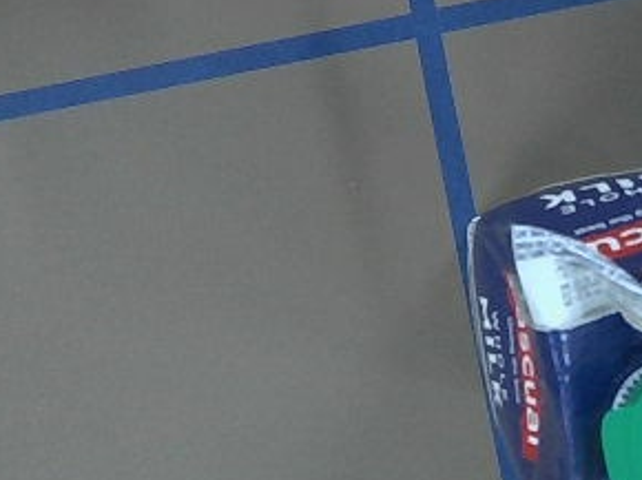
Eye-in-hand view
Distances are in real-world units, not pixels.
Pixel (x=233, y=1) and pixel (x=220, y=153) are 6 cm apart.
Looking through the camera, pixel (x=574, y=43) is about 39 cm away.
The distance from the camera to pixel (x=233, y=1) is 41 cm.
The distance between the lens and pixel (x=220, y=153) is 41 cm.
Measured from the camera, pixel (x=426, y=182) is 40 cm away.
Relative to the camera, pixel (x=302, y=273) sits at a depth of 41 cm.
Pixel (x=598, y=372) lies at roughly 20 cm from the camera.
From the lens, pixel (x=107, y=268) is about 42 cm away.
